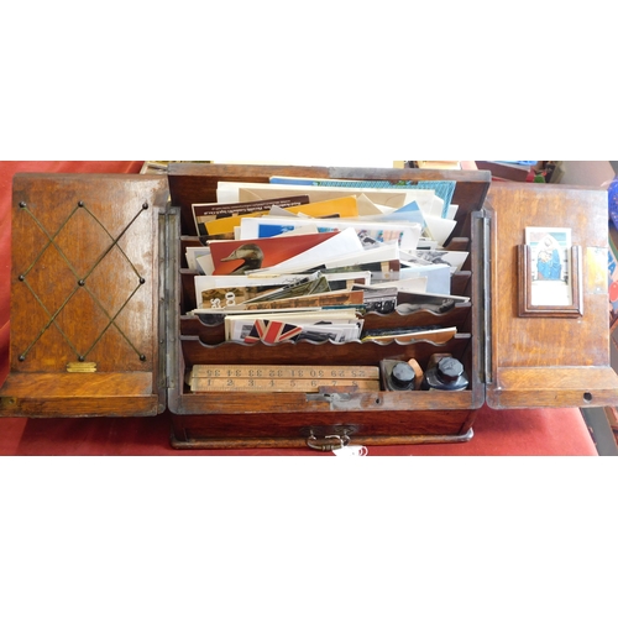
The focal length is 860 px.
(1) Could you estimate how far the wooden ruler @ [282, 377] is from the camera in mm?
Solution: approx. 1047 millimetres
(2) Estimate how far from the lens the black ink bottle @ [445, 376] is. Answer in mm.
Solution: approx. 1023 millimetres
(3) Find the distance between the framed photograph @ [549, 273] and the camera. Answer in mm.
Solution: approx. 1090 millimetres
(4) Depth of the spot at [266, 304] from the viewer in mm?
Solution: approx. 1020 millimetres
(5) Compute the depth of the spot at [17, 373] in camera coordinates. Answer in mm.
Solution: approx. 1032 millimetres
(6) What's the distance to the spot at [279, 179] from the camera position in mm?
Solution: approx. 1016 millimetres
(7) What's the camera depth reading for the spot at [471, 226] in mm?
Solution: approx. 1058 millimetres
